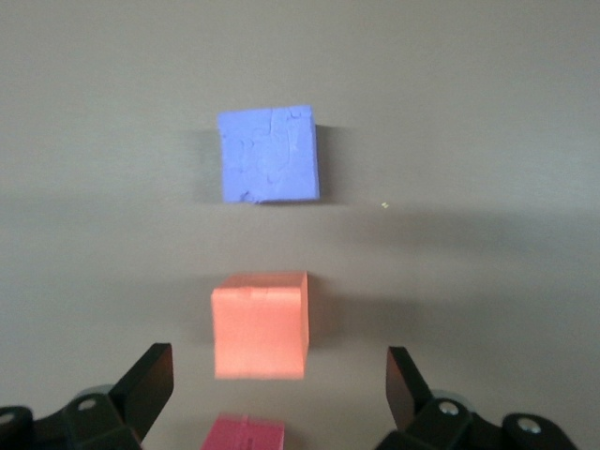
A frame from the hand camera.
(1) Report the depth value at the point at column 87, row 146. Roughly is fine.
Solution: 30 cm
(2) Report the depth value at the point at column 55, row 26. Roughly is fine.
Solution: 29 cm
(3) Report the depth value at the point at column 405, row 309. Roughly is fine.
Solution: 30 cm
